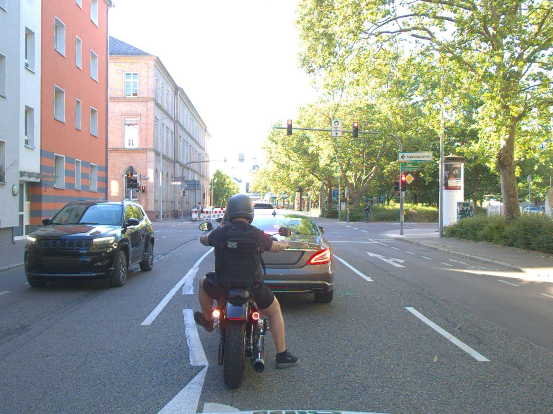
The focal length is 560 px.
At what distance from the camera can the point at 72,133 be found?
82.5 ft

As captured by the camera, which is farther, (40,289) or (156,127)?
(156,127)

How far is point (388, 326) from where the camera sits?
23.9 ft

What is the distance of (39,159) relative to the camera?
70.8 ft

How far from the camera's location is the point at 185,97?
6416cm

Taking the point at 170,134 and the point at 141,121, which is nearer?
the point at 141,121

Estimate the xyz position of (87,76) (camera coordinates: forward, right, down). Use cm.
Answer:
(2736, -933, -614)

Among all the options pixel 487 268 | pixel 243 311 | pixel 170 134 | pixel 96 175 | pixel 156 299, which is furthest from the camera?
pixel 170 134

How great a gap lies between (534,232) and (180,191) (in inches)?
1935

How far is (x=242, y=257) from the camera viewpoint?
485cm

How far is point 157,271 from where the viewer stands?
13187mm

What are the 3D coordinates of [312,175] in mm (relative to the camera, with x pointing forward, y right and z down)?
(76878, 4937, -4099)

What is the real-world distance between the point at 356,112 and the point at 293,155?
23539 millimetres

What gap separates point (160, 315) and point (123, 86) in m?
43.2

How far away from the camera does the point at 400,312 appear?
322 inches

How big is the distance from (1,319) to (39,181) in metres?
15.2

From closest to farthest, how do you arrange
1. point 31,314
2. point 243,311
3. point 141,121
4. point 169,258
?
point 243,311, point 31,314, point 169,258, point 141,121

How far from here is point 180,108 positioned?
63.0 meters

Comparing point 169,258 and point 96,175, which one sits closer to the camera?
point 169,258

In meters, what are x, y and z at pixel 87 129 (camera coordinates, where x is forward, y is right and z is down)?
(27.41, -9.34, -3.67)

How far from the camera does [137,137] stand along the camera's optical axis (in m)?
48.5

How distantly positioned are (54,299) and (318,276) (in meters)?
4.56

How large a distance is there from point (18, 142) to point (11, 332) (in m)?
14.3
